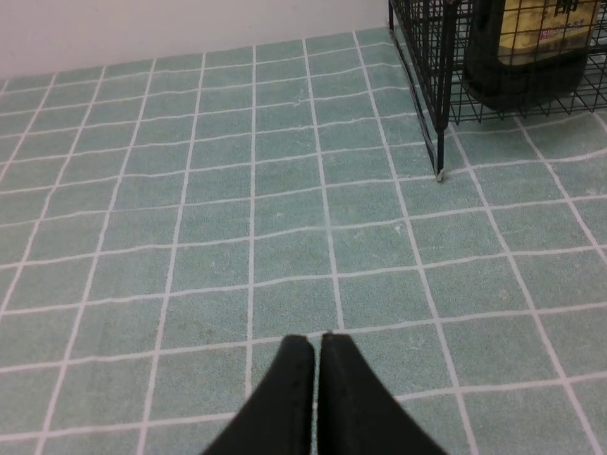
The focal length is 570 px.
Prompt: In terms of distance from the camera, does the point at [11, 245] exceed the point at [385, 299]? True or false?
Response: True.

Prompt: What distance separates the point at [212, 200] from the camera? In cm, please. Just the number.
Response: 37.8

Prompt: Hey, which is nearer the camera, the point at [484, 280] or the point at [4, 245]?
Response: point at [484, 280]

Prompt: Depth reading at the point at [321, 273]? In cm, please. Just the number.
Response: 31.9

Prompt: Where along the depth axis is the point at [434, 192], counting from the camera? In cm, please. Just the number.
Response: 36.1

